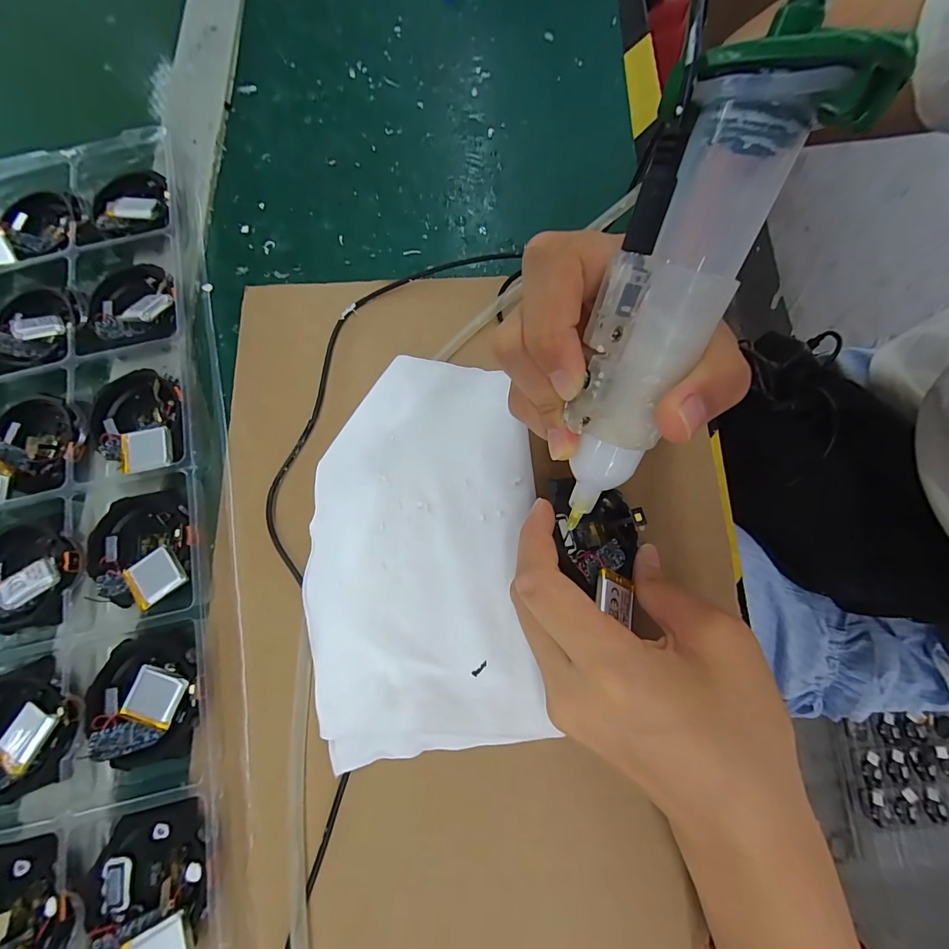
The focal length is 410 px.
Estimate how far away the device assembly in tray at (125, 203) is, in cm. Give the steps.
Opposite edges: (92, 207), (168, 207)
True size ≈ 4.6 cm
Size in pixels = 168 - 92 = 76 px
Distance from the camera = focal length · true size / size in pixels = 410 · 4.6 / 76 = 24.8 cm
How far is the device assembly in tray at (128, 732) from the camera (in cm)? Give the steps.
Opposite edges: (143, 632), (143, 765)
True size ≈ 5.9 cm
Size in pixels = 765 - 632 = 133 px
Distance from the camera = focal length · true size / size in pixels = 410 · 5.9 / 133 = 18.2 cm
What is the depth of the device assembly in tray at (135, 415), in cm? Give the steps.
Opposite edges: (136, 370), (136, 473)
True size ≈ 5.4 cm
Size in pixels = 473 - 370 = 103 px
Distance from the camera = focal length · true size / size in pixels = 410 · 5.4 / 103 = 21.5 cm
